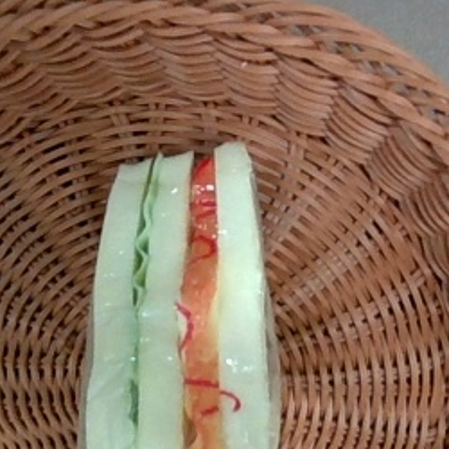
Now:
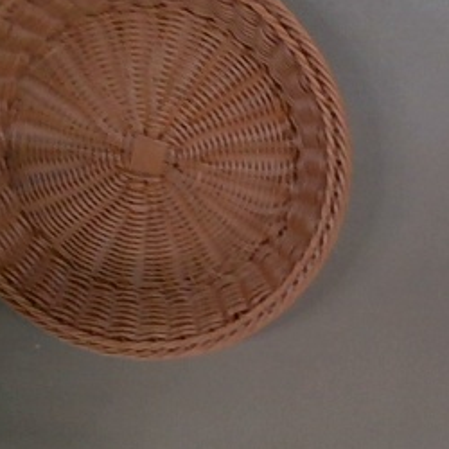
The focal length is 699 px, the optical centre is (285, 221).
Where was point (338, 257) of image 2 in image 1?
out of view
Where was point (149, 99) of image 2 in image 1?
hidden
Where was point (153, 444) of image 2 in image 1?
out of view
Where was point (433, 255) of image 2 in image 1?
out of view
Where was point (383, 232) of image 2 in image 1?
out of view
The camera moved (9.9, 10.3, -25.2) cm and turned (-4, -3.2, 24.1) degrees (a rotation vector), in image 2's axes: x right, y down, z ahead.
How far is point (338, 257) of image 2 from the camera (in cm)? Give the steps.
In image 1: out of view, so can't triangulate
Depth by eye ≈ 56.6 cm
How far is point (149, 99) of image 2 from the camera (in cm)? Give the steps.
In image 1: hidden, so can't triangulate
Depth by eye ≈ 51.4 cm
